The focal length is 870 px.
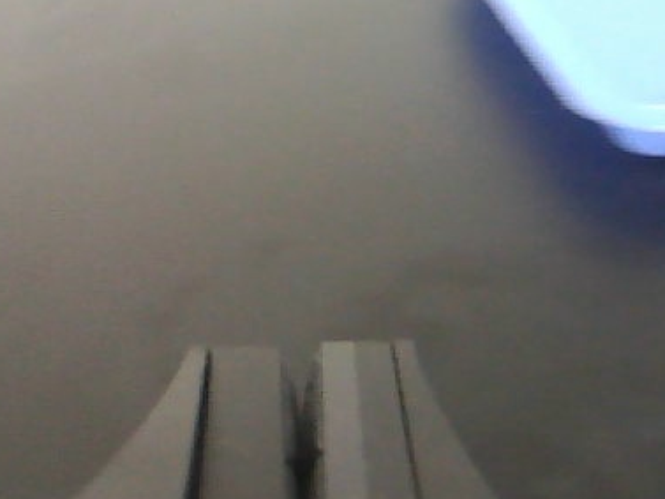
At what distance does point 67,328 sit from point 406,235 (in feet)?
0.419

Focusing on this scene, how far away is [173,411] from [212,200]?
0.862 feet

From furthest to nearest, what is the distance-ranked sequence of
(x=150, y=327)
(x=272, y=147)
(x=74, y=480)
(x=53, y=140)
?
(x=53, y=140) > (x=272, y=147) > (x=150, y=327) > (x=74, y=480)

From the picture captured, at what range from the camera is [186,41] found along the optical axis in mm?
468

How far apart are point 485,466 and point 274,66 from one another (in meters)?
0.249

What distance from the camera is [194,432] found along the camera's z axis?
95 millimetres

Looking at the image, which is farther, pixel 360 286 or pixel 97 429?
pixel 360 286

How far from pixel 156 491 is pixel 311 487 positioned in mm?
16

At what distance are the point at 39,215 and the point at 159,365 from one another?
11.3cm

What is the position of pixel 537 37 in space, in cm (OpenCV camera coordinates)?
(8.4, -8.6, 35.4)

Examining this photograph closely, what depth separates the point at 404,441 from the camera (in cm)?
9.4

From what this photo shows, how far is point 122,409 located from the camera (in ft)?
0.932

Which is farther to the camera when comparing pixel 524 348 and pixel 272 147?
pixel 272 147

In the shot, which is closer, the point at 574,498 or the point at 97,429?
the point at 574,498

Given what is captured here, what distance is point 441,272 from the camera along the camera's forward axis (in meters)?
0.305

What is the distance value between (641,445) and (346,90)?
0.216m

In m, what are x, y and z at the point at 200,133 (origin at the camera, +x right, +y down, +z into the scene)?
(-0.061, -0.053, 0.396)

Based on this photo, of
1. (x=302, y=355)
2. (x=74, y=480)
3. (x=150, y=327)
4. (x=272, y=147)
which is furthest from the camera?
(x=272, y=147)

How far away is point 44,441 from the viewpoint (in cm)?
27.9

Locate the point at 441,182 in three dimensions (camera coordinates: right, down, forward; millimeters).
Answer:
(43, -26, 341)

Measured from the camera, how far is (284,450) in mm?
95

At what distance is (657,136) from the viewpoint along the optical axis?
1.043 feet

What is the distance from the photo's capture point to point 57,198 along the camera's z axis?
37.6 cm
